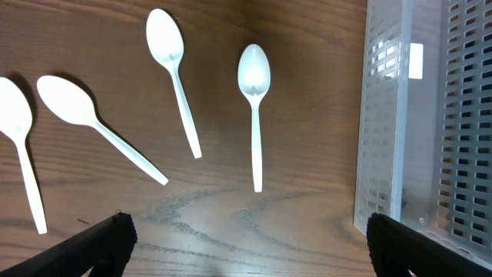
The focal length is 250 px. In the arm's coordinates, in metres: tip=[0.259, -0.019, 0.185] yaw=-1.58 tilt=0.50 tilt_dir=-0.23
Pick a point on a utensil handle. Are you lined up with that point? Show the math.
Utensil handle: at (139, 160)
Going straight down, the gripper lands at: (227, 173)
Offset right in the picture ≈ -0.099 m
Offset up in the picture ≈ 0.015 m
Picture right, in the arm's axes = (cos(yaw), sin(yaw)) = (cos(-1.58), sin(-1.58)) = (-0.009, -1.000)
Picture up, in the arm's axes = (-sin(yaw), cos(yaw)) = (1.000, -0.009)
Move = offset right × picture right + offset up × picture up = -0.099 × (-0.009, -1.000) + 0.015 × (1.000, -0.009) = (0.016, 0.099) m
New position = tip + move = (0.259, -0.019) + (0.016, 0.099) = (0.275, 0.080) m
Length of the move = √(0.016² + 0.099²) = 0.100 m
Lined up (within 0.02 m)? 0.100 ≥ 0.02, so no
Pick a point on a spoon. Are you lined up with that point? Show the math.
Spoon: at (67, 100)
Going straight down, the gripper lands at: (227, 173)
Offset right in the picture ≈ -0.175 m
Offset up in the picture ≈ 0.079 m
Picture right, in the arm's axes = (cos(yaw), sin(yaw)) = (cos(-1.58), sin(-1.58)) = (-0.009, -1.000)
Picture up, in the arm's axes = (-sin(yaw), cos(yaw)) = (1.000, -0.009)
Move = offset right × picture right + offset up × picture up = -0.175 × (-0.009, -1.000) + 0.079 × (1.000, -0.009) = (0.081, 0.174) m
New position = tip + move = (0.259, -0.019) + (0.081, 0.174) = (0.340, 0.155) m
Length of the move = √(0.081² + 0.174²) = 0.192 m
Lined up (within 0.02 m)? 0.192 ≥ 0.02, so no
